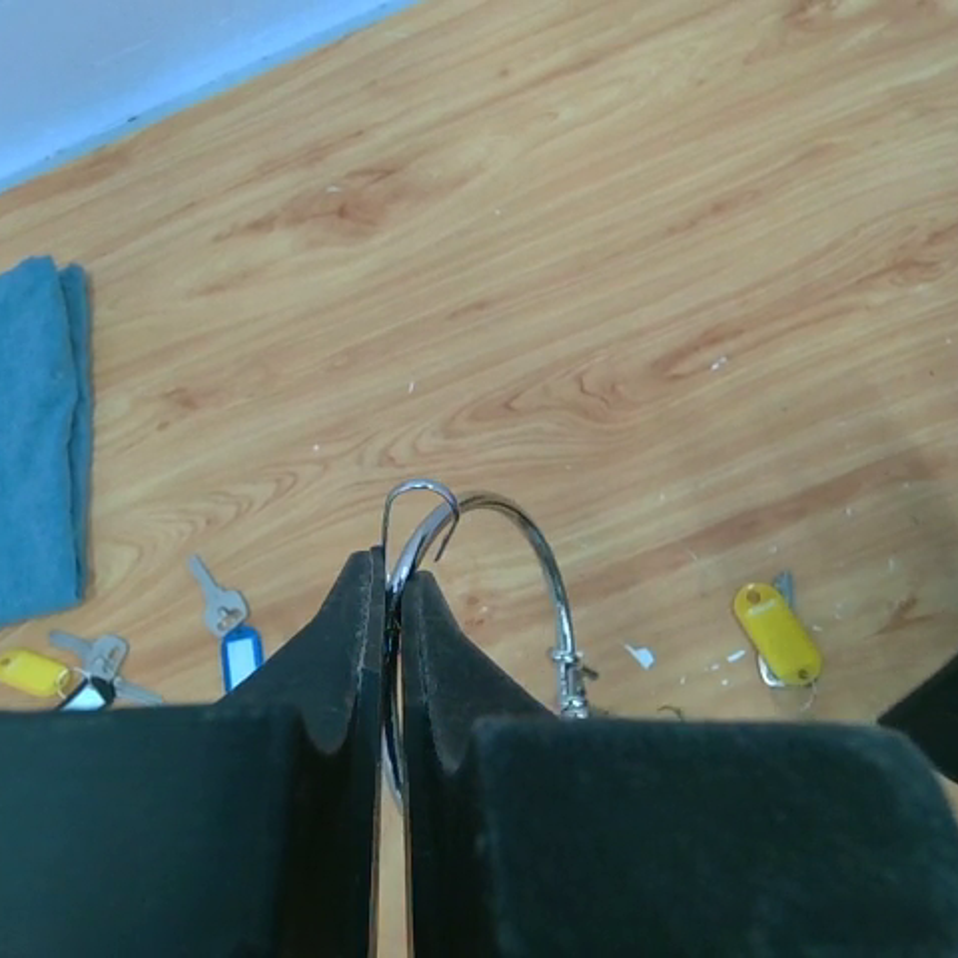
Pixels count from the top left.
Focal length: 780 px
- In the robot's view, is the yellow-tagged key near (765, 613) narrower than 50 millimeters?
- Yes.
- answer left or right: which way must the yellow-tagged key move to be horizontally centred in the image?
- Left.
